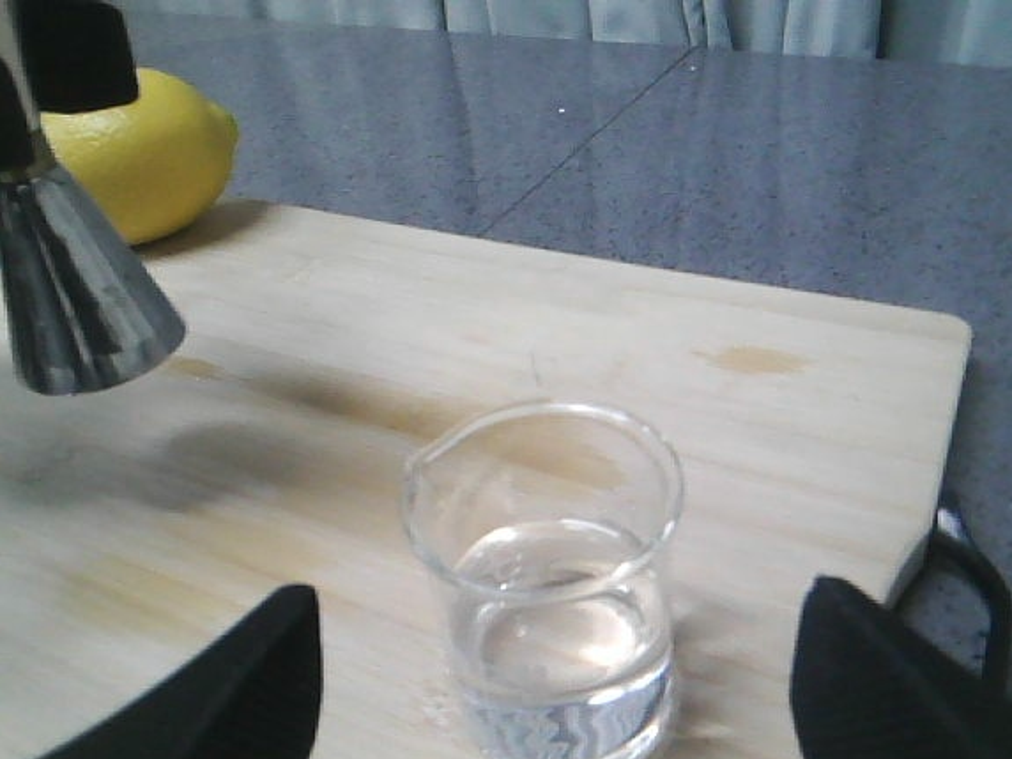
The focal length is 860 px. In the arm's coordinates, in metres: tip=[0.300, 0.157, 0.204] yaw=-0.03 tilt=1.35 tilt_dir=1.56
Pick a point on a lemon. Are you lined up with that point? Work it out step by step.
Lemon: pixel (153, 158)
Going straight down, the gripper lands: below the picture
Error right in the picture ≈ -0.159 m
Error up in the picture ≈ 0.259 m
Picture right, in the arm's axes = (cos(yaw), sin(yaw)) = (cos(-0.03), sin(-0.03)) = (1.000, -0.030)
Picture up, in the arm's axes = (-sin(yaw), cos(yaw)) = (0.030, 1.000)
Move = error right · picture right + error up · picture up = -0.159 · (1.000, -0.030) + 0.259 · (0.030, 1.000) = (-0.151, 0.264) m
Target = tip + move = (0.300, 0.157) + (-0.151, 0.264) = (0.149, 0.421) m
Length of the move = √((-0.151)² + 0.264²) = 0.304 m
Lined up (within 0.02 m)? 0.304 ≥ 0.02, so no
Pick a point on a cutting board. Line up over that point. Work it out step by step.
Cutting board: pixel (220, 478)
Going straight down, the gripper lands: below the picture
Error right in the picture ≈ -0.105 m
Error up in the picture ≈ 0.118 m
Picture right, in the arm's axes = (cos(yaw), sin(yaw)) = (cos(-0.03), sin(-0.03)) = (1.000, -0.030)
Picture up, in the arm's axes = (-sin(yaw), cos(yaw)) = (0.030, 1.000)
Move = error right · picture right + error up · picture up = -0.105 · (1.000, -0.030) + 0.118 · (0.030, 1.000) = (-0.101, 0.121) m
Target = tip + move = (0.300, 0.157) + (-0.101, 0.121) = (0.199, 0.278) m
Length of the move = √((-0.101)² + 0.121²) = 0.158 m
Lined up to begin with (within 0.02 m)? 0.158 ≥ 0.02, so no
